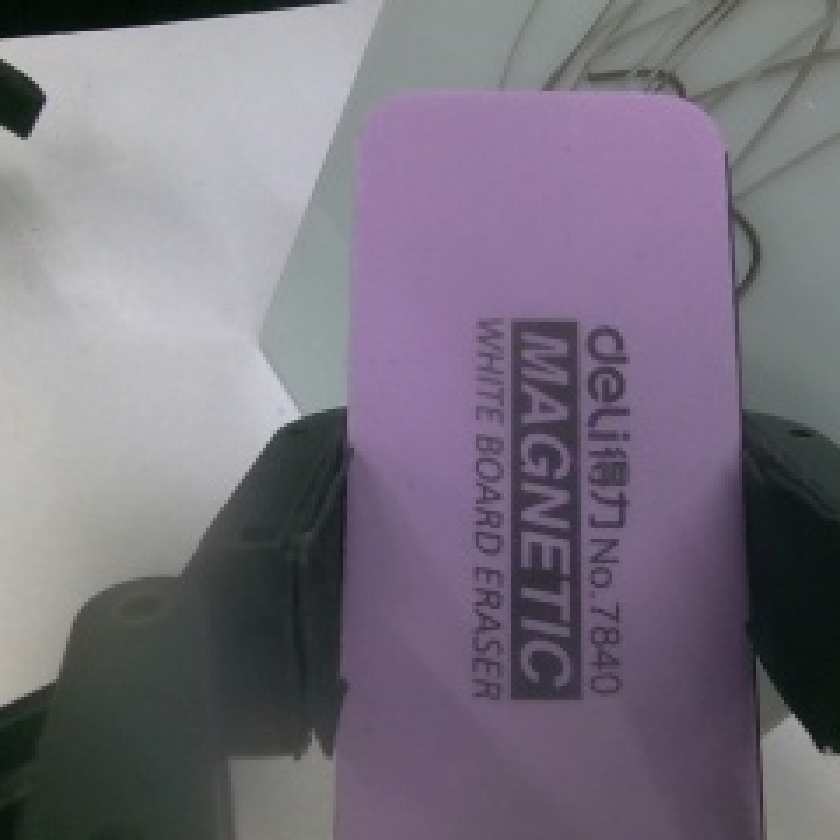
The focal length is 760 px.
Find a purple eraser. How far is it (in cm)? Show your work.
Pixel: (547, 722)
Endpoints: (351, 467), (740, 467)
Size in the image = 740 − 351 = 389 px
True size ≈ 4.1 cm
Depth = focal length × true size / size in the image = 760 × 4.1 / 389 = 8.0 cm
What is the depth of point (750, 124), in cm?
15.1
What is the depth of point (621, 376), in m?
0.082
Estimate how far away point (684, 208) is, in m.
0.085
